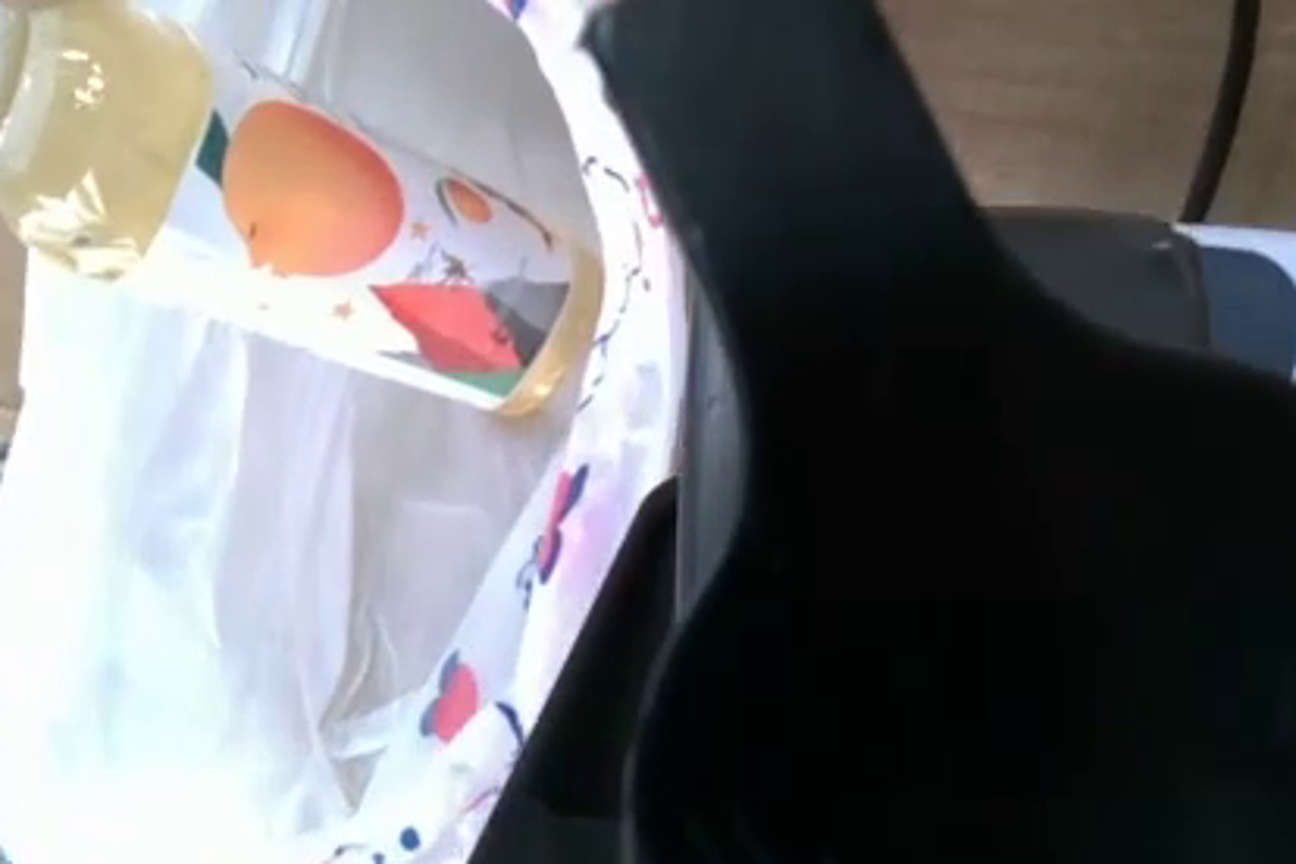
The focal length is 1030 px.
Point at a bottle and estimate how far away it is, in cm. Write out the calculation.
Pixel: (208, 195)
Opposite edges: (147, 293), (259, 69)
Size in pixels = √((259 − 147)² + (293 − 69)²) = 250 px
Real size ≈ 6.3 cm
Depth = focal length × real size / size in pixels = 1030 × 6.3 / 250 = 26.0 cm
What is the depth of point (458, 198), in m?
0.290
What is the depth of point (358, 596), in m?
0.365
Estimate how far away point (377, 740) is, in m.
0.339
